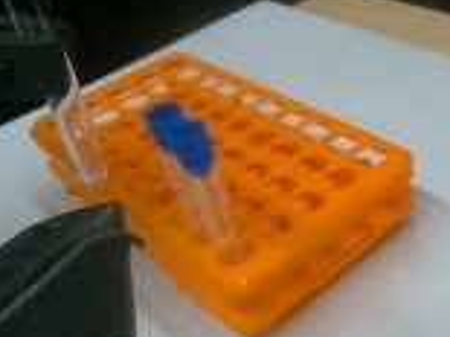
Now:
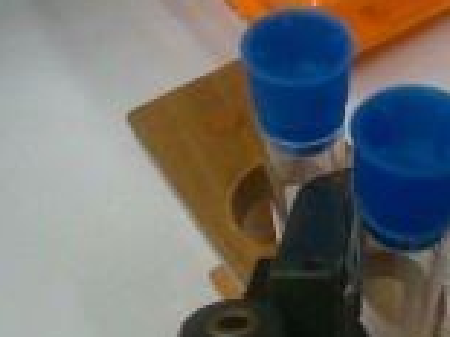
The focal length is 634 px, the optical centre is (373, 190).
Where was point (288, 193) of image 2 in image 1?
out of view
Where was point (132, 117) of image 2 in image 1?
out of view
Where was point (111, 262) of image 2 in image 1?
out of view
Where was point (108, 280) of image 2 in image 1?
out of view
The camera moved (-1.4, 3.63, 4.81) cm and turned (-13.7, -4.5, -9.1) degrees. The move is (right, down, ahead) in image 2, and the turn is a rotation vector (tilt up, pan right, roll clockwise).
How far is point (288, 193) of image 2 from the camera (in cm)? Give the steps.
In image 1: out of view, so can't triangulate
Depth ≈ 9.4 cm
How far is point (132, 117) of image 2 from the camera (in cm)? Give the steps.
In image 1: out of view, so can't triangulate
Depth ≈ 14.4 cm
